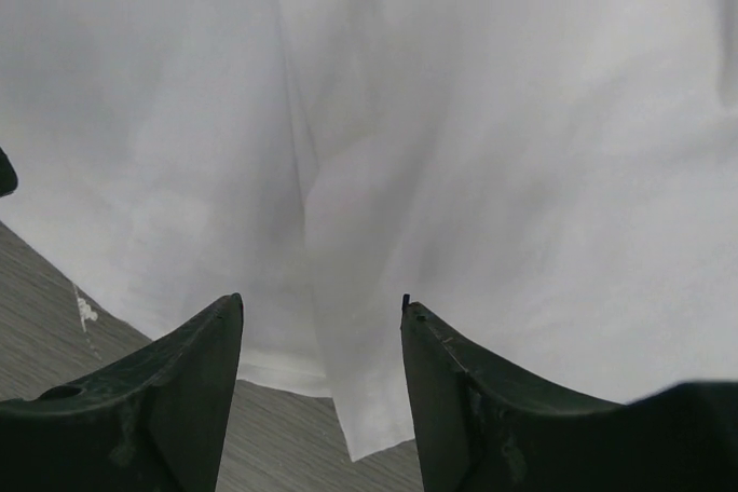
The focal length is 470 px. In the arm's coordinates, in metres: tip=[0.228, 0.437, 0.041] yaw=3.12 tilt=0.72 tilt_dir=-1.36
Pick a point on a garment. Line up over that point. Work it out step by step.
Garment: at (322, 308)
Going straight down, the gripper lands at: (331, 295)
Error right in the image ≈ -0.003 m
Error up in the image ≈ -0.005 m
Image right, in the arm's axes = (cos(yaw), sin(yaw)) = (cos(3.12), sin(3.12)) = (-1.000, 0.022)
Image up, in the arm's axes = (-sin(yaw), cos(yaw)) = (-0.022, -1.000)
Move = error right × image right + error up × image up = -0.003 × (-1.000, 0.022) + (-0.005) × (-0.022, -1.000) = (0.003, 0.005) m
Target = tip + move = (0.228, 0.437) + (0.003, 0.005) = (0.231, 0.442) m
Length of the move = √(0.003² + 0.005²) = 0.006 m
Lined up before the move (within 0.02 m)? 0.006 < 0.02, so yes
